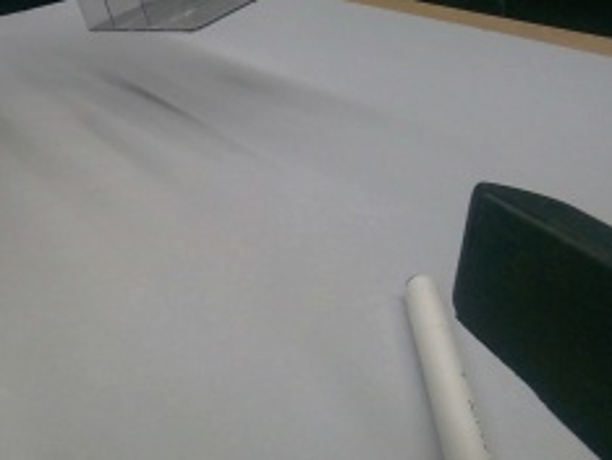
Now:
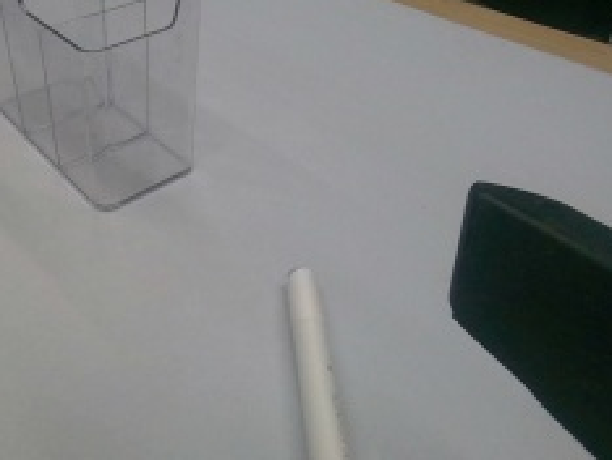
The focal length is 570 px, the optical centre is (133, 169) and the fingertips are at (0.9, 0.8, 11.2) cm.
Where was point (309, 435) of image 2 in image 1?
[446, 441]
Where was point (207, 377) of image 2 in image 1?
[323, 384]
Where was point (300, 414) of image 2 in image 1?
[432, 421]
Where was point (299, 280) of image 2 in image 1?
[418, 288]
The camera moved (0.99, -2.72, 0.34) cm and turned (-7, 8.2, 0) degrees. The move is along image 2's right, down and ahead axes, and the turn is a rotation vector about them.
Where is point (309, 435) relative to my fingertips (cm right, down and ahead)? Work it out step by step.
In image 1: (446, 441)
Lens distortion: small
With the camera's turn undone = (446, 441) rotated by (7, -8.2, 0) degrees = (335, 346)
Parallax in y = 346 − 435 = -89 px
Pixels from centre = 346 − 169 = 177 px
Depth = (focal length × move down − pixels from centre × move ahead) ÷ parallax = (570 × (-2.72) − 177 × 0.34) ÷ (-89) = (-1550.4 − 60.18) ÷ (-89) = -1610.58 ÷ (-89) = 18.1 cm
Right of the camera = (x − centre x) × depth ÷ focal length = (309 − 133) × 18.1 ÷ 570 = 5.6 cm
Down from the camera = (y − centre y) × depth ÷ focal length = (435 − 169) × 18.1 ÷ 570 = 8.4 cm
Offset = (right, down, depth) − fingertips = (5.6, 8.4, 18.1) − (0.9, 0.8, 11.2) = (4.7, 7.6, 6.9) cm
Between the fingers? no
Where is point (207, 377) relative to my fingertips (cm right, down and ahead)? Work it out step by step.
In image 1: (323, 384)
Lens distortion: small
With the camera's turn undone = (323, 384) rotated by (7, -8.2, 0) degrees = (231, 302)
Parallax in y = 302 − 377 = -75 px
Pixels from centre = 302 − 169 = 133 px
Depth = (focal length × move down − pixels from centre × move ahead) ÷ parallax = (570 × (-2.72) − 133 × 0.34) ÷ (-75) = (-1550.4 − 45.22) ÷ (-75) = -1595.62 ÷ (-75) = 21.3 cm
Right of the camera = (x − centre x) × depth ÷ focal length = (207 − 133) × 21.3 ÷ 570 = 2.8 cm
Down from the camera = (y − centre y) × depth ÷ focal length = (377 − 169) × 21.3 ÷ 570 = 7.8 cm
Offset = (right, down, depth) − fingertips = (2.8, 7.8, 21.3) − (0.9, 0.8, 11.2) = (1.9, 7.0, 10.1) cm
Between the fingers? no
